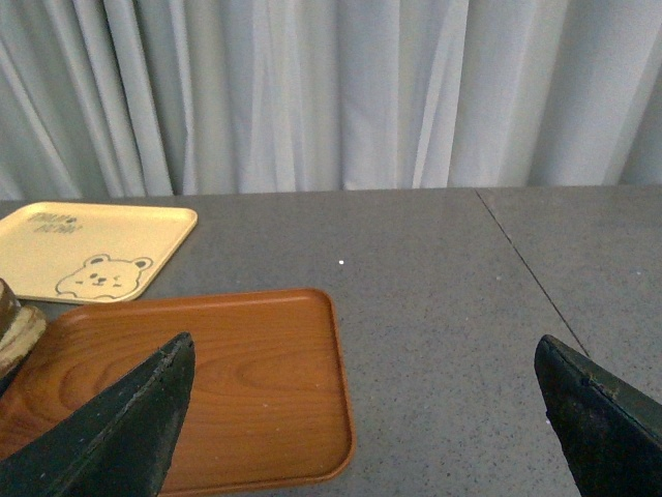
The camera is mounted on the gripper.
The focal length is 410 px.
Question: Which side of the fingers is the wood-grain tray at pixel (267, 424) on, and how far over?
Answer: 6.2cm to the left

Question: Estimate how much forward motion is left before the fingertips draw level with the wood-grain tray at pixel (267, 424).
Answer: 14.9cm

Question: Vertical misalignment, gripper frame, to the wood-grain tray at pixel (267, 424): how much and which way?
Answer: 22.5cm down

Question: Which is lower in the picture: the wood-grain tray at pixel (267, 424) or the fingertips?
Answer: the wood-grain tray at pixel (267, 424)

